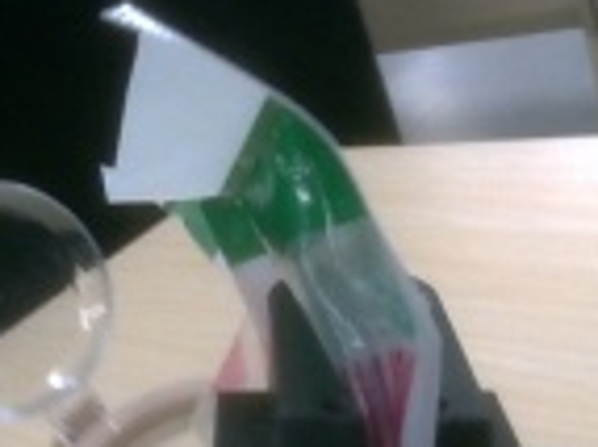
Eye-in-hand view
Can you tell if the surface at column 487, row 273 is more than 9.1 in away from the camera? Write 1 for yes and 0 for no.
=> 1
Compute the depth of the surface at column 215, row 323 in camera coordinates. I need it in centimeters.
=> 55.8 cm
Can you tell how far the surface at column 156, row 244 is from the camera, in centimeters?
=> 71.7 cm
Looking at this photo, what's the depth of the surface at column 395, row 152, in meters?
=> 0.701 m
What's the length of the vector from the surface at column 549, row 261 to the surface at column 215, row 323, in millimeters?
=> 203 mm
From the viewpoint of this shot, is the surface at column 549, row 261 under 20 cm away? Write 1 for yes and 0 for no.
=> 0
